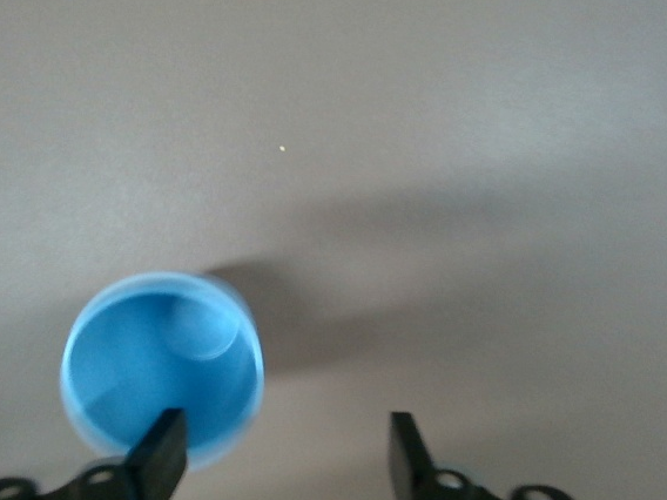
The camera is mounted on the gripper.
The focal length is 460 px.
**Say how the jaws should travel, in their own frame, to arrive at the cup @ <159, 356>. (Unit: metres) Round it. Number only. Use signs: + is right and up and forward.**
(-0.08, 0.01, 0.10)

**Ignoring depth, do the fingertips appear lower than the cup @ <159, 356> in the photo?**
yes

